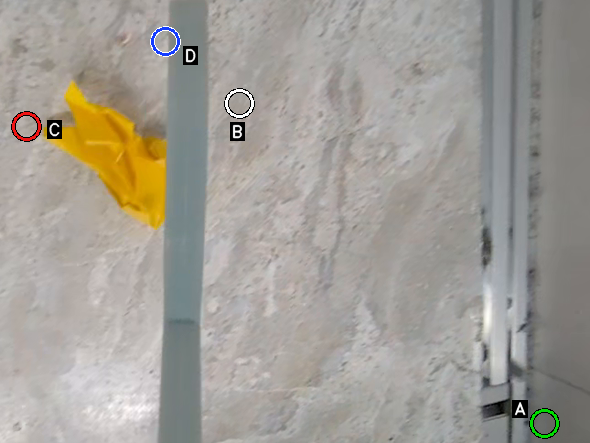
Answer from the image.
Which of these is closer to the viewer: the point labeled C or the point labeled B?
From the camera's viewpoint, the closer of the point labeled C and the point labeled B is the point labeled C.

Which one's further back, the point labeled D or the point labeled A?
Out of the point labeled D and the point labeled A, the one further from the camera is the point labeled A.

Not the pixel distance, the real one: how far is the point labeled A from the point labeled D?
The direct distance between the point labeled A and the point labeled D works out to 0.327 meters.

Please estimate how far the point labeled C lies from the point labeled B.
As the crow flies, the point labeled C to the point labeled B is 0.095 meters.

